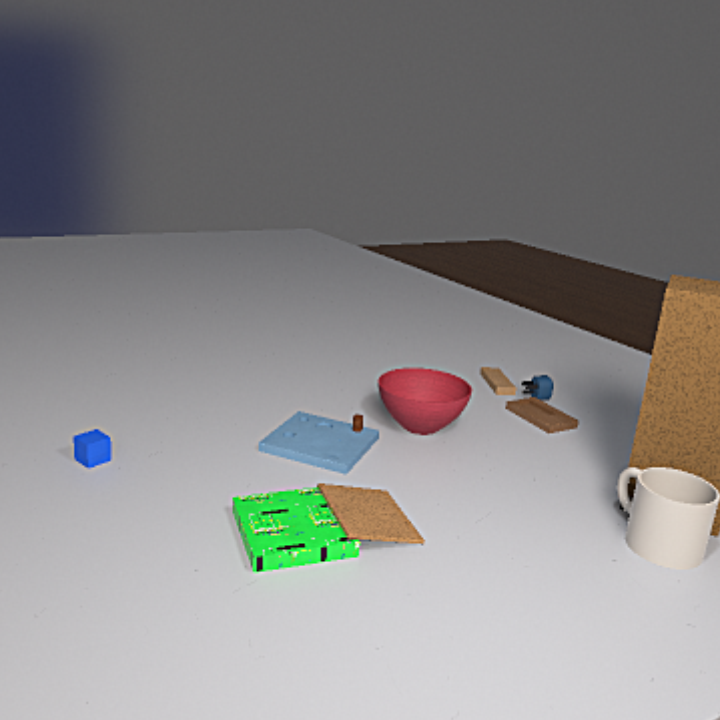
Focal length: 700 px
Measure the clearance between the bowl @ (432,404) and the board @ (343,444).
27 millimetres
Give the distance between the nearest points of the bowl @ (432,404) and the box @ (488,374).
127 millimetres
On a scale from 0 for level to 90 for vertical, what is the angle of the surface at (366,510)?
14 degrees
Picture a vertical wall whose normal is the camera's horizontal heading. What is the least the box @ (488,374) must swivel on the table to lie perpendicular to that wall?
8 degrees
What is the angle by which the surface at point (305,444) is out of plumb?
88 degrees
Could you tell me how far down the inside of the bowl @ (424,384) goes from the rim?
56 millimetres
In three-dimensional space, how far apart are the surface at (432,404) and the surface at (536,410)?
215 millimetres
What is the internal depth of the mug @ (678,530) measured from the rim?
60 millimetres
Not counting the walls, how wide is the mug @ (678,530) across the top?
66 millimetres
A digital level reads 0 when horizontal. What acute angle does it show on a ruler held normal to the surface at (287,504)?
90 degrees
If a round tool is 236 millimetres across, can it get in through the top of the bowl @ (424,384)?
no
